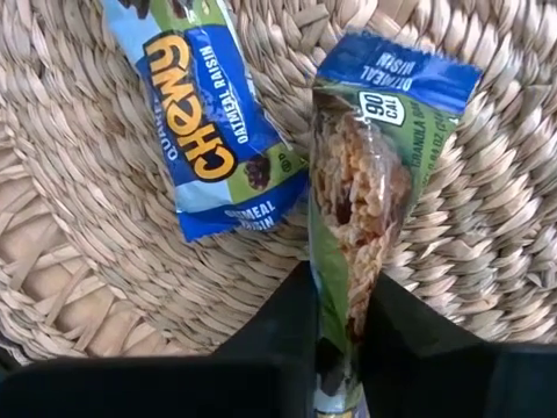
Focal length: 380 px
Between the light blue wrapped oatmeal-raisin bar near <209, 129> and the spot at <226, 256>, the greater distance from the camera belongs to the spot at <226, 256>.
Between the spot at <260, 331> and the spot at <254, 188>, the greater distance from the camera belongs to the spot at <254, 188>.
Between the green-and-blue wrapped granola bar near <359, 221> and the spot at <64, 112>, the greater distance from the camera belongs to the spot at <64, 112>.
